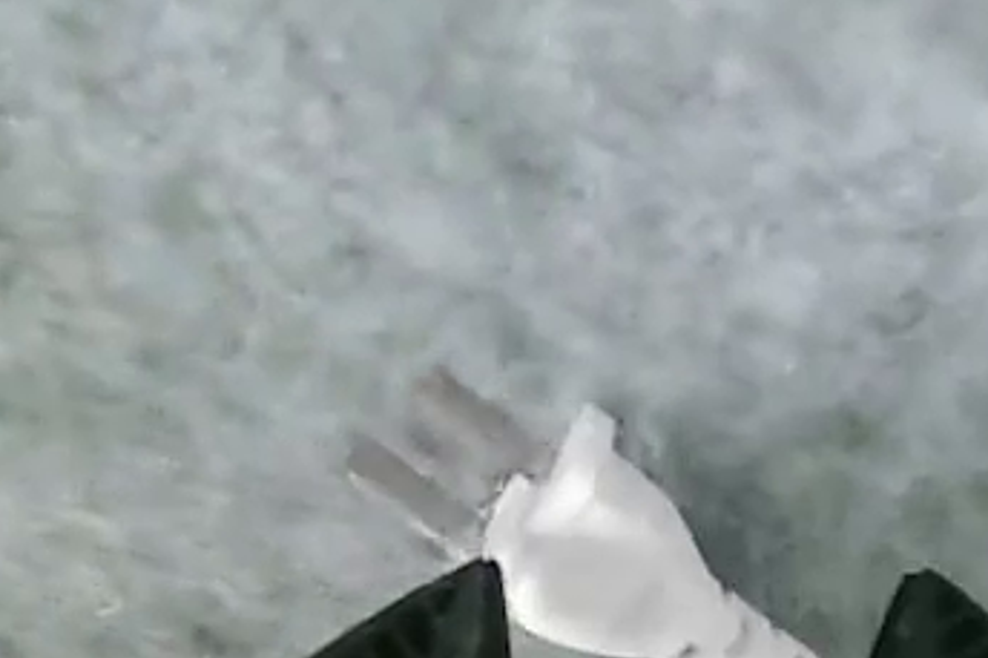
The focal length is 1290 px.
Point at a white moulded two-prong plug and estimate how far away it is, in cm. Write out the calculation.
Position in the image: (604, 573)
Endpoints: (528, 632), (657, 489)
Size in pixels = sqrt((657 - 528)**2 + (632 - 489)**2) = 193 px
Real size ~ 1.9 cm
Distance from the camera = focal length * real size / size in pixels = 1290 * 1.9 / 193 = 12.7 cm
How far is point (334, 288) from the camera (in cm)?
13.0
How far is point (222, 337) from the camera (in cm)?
13.4
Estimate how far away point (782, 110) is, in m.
0.119
